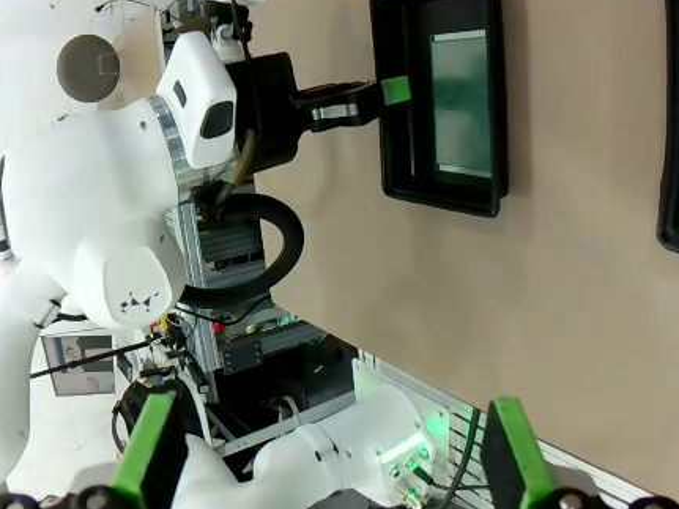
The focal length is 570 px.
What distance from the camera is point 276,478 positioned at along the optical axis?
2.379ft

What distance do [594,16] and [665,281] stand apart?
0.183 metres

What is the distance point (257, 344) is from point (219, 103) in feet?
5.571

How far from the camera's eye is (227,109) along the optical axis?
357 mm

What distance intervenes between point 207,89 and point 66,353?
2.515m

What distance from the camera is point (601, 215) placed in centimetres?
36.6

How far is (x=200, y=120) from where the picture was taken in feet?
1.154

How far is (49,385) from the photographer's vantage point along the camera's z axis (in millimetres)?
2740

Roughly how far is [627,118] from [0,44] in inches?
126.84

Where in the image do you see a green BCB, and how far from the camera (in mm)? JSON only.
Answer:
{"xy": [460, 96], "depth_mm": 450}

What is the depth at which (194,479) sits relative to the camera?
701 millimetres

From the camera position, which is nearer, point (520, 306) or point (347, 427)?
point (520, 306)

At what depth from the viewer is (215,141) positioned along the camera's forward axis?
0.371m

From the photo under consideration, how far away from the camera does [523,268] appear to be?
439 mm

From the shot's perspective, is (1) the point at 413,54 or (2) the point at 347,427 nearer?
(1) the point at 413,54

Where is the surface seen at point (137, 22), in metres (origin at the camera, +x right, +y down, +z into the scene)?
(-0.648, -0.747, 1.630)

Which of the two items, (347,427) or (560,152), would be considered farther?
(347,427)

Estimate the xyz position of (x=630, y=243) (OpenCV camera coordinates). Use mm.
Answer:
(200, -7, 350)
